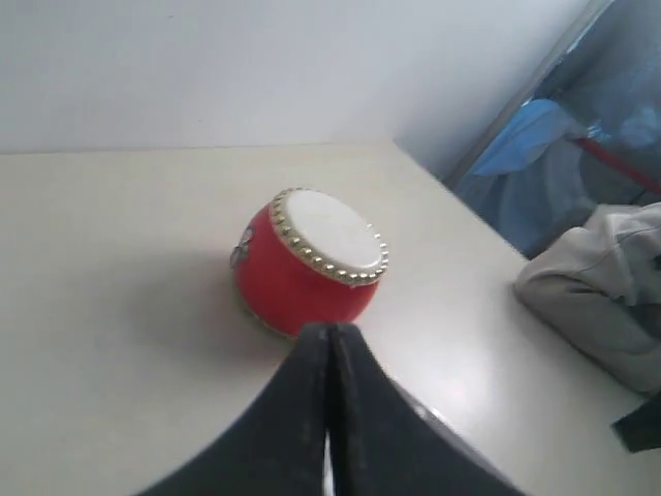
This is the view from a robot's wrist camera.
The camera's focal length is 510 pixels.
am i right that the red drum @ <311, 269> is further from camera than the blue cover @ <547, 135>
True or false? False
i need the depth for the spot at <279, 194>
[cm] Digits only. 47.7
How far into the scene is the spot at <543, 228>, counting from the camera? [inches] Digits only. 84.1
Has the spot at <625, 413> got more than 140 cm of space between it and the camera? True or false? False
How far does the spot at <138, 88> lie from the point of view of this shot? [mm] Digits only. 530
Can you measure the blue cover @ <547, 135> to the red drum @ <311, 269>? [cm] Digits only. 183.0
